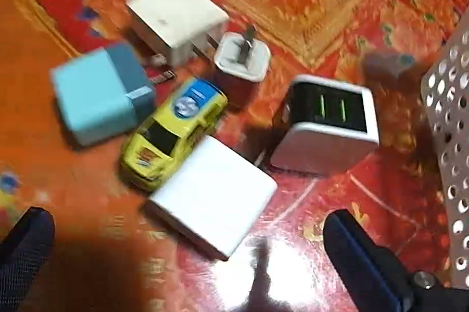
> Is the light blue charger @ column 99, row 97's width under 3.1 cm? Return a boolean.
false
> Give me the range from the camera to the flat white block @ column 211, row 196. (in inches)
5.2 in
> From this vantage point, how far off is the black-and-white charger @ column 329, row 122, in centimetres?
13.1 cm
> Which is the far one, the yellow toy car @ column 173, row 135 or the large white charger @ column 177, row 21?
the large white charger
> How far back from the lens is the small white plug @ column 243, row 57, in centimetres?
16.4 cm
